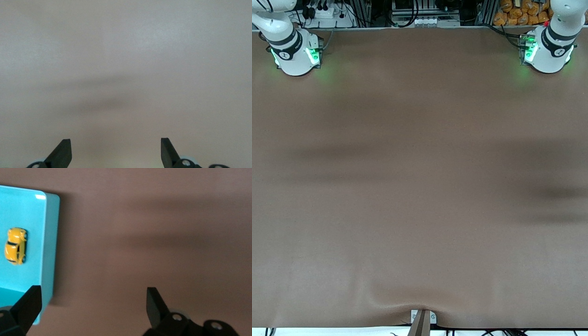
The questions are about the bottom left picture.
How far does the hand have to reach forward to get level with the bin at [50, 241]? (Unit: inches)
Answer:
10.9
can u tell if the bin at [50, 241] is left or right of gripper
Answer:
left
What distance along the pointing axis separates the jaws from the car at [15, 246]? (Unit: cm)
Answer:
30.4
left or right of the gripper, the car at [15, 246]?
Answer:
left
